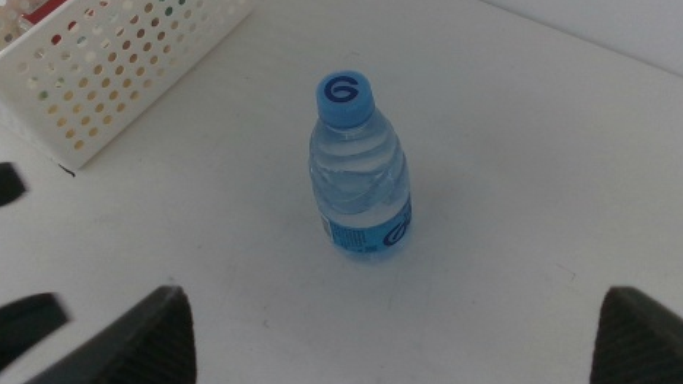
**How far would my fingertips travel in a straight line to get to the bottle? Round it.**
27 cm

